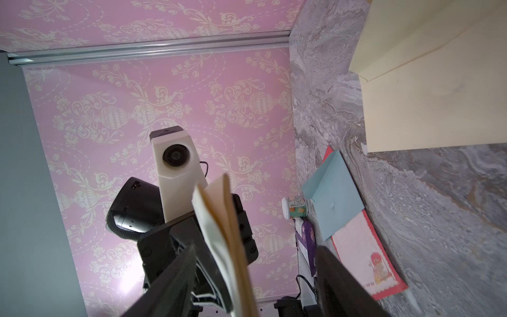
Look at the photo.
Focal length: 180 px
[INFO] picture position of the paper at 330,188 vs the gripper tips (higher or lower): higher
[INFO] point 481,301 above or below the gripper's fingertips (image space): below
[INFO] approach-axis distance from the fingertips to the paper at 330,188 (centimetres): 26.2
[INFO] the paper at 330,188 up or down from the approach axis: down
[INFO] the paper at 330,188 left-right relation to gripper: right
